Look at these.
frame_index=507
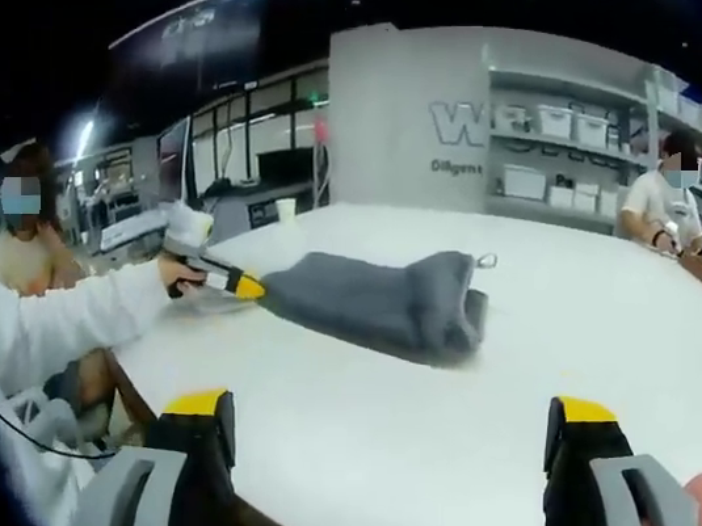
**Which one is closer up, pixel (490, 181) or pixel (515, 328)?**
pixel (515, 328)

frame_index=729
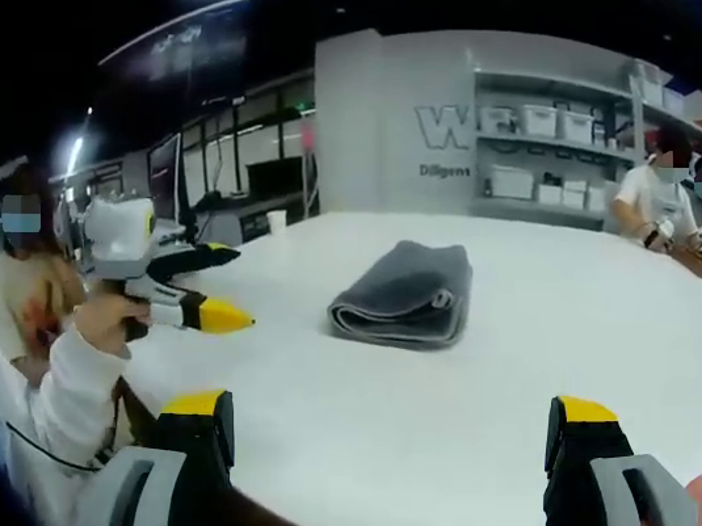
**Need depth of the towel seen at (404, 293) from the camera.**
0.39 meters

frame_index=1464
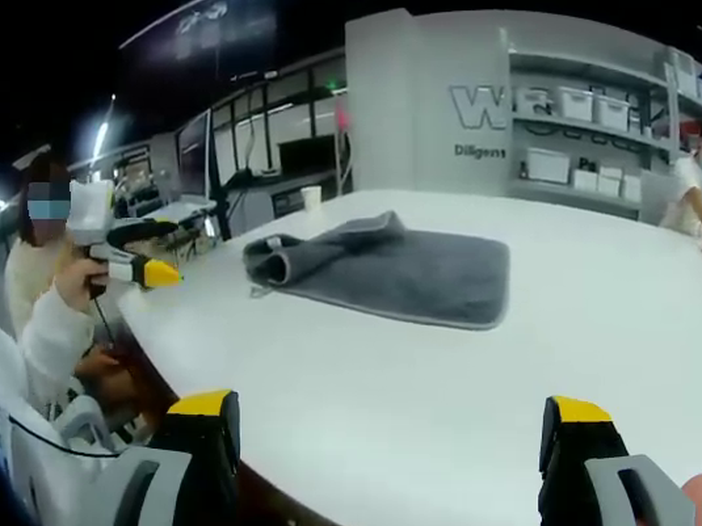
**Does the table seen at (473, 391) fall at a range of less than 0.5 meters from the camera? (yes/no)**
yes

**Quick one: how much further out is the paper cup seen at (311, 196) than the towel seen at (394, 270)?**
0.49 meters

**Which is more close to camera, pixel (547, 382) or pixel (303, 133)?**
pixel (547, 382)

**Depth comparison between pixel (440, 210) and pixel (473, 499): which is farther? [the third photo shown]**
pixel (440, 210)

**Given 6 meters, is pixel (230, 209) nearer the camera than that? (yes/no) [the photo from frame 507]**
yes

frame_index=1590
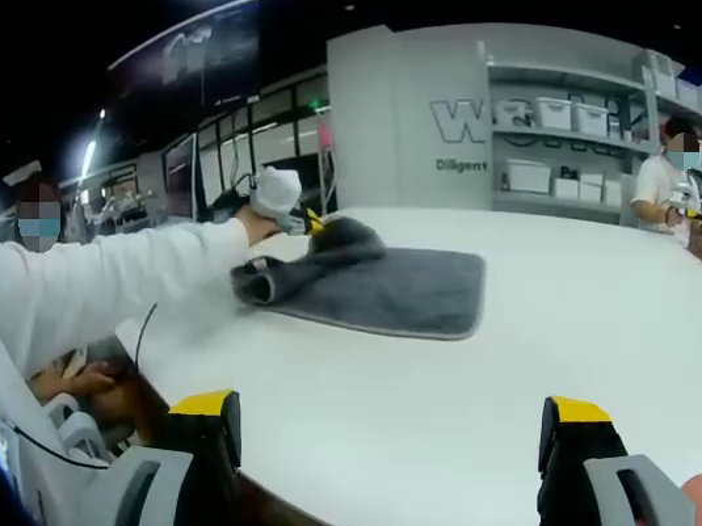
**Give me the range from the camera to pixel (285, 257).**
0.74 meters

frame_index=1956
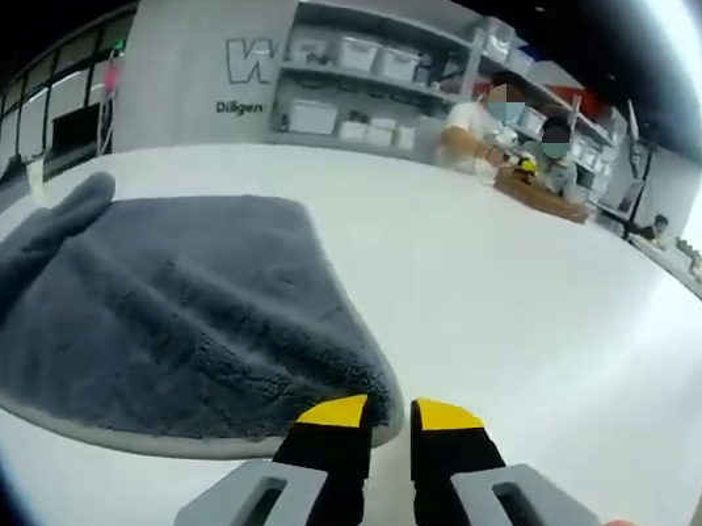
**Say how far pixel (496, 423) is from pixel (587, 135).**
4.48 meters

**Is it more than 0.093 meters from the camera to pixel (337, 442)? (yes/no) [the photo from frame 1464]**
yes

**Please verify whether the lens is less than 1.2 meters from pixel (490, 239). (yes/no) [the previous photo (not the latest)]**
yes

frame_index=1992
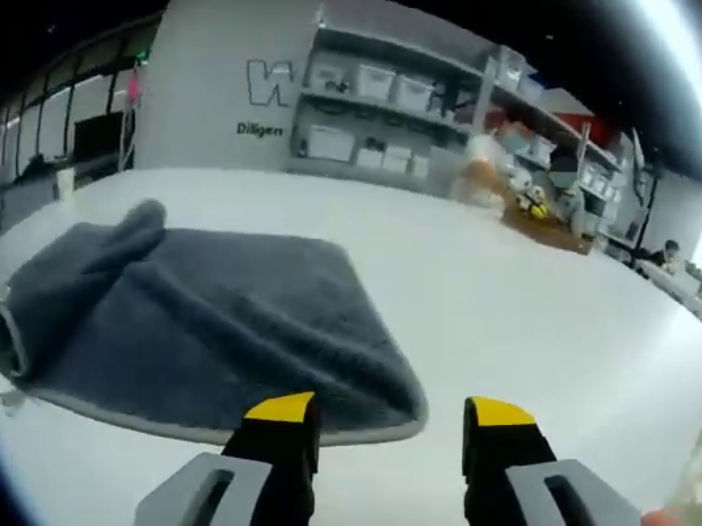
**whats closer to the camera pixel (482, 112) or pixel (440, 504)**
pixel (440, 504)

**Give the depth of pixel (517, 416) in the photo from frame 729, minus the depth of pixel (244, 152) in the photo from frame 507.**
-3.97 meters

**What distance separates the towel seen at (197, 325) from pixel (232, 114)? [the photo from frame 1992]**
2.73 meters

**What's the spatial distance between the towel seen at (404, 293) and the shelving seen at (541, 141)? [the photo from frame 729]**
2.06 meters

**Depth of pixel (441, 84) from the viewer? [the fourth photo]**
2.32 meters

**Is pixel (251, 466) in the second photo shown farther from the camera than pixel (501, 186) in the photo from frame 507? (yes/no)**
no

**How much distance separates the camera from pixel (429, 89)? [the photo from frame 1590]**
2.39 meters

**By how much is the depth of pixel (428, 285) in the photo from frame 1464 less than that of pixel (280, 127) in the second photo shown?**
3.18 meters

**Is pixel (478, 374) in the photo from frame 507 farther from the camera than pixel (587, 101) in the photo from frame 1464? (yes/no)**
no

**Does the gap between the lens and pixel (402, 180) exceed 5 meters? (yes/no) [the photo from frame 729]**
no

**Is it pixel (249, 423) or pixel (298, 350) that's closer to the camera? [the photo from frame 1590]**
pixel (249, 423)

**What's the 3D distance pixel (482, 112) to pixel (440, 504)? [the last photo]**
2.60 meters

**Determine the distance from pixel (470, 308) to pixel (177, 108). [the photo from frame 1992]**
2.97 meters

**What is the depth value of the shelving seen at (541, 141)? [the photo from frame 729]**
1.59 meters

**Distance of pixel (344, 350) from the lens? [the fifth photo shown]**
0.13 meters

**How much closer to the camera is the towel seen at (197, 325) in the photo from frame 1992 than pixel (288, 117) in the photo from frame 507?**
3.40 meters

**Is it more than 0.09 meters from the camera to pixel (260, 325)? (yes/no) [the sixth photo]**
yes

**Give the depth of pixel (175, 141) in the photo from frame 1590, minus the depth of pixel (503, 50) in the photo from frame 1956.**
2.68 meters

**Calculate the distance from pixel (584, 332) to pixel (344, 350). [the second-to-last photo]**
0.23 meters

